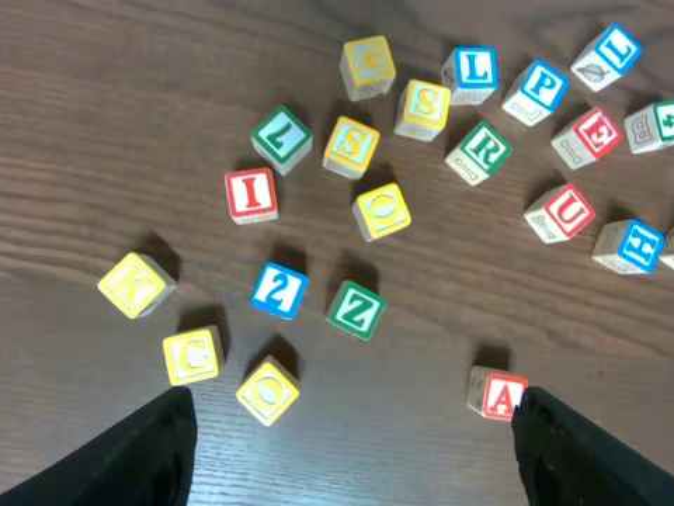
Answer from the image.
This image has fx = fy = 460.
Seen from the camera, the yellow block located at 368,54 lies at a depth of 31.0 cm.
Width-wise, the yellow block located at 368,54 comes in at 2.9 cm.
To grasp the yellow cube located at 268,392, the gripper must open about 3.3 cm.
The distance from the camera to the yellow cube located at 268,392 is 28.7 cm.
